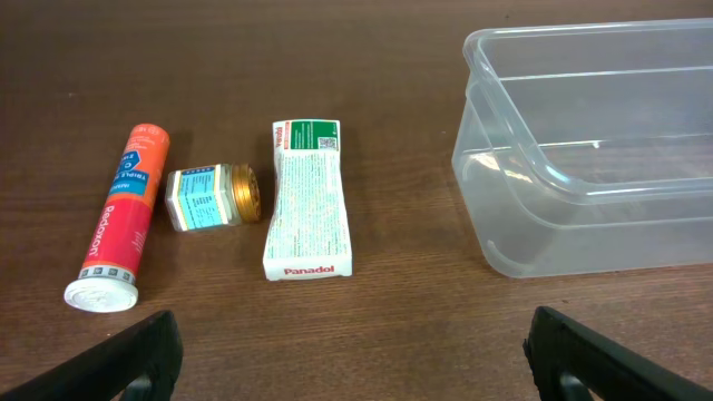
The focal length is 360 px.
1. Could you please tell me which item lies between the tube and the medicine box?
The small gold-capped jar
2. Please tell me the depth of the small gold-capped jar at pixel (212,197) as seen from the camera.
About 0.220m from the camera.
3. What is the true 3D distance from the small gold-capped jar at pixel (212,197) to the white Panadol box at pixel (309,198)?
Somewhere around 0.059m.
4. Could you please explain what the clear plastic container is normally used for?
It is normally used for holding or storing things.
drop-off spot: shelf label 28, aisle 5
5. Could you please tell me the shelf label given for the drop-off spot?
28
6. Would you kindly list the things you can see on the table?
A tube, a small jar, a Panadol box and a clear plastic container
